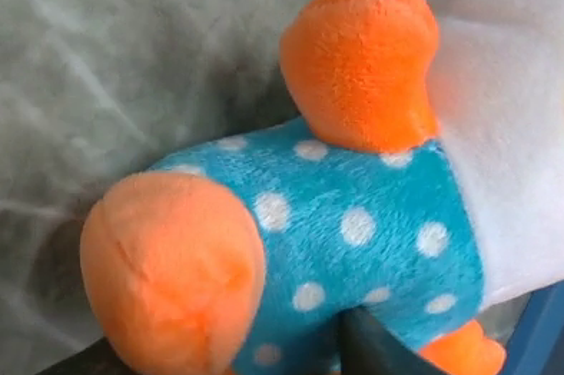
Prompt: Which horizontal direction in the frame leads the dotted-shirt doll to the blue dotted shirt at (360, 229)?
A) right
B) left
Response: B) left

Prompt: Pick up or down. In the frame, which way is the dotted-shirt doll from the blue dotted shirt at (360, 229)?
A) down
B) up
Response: B) up

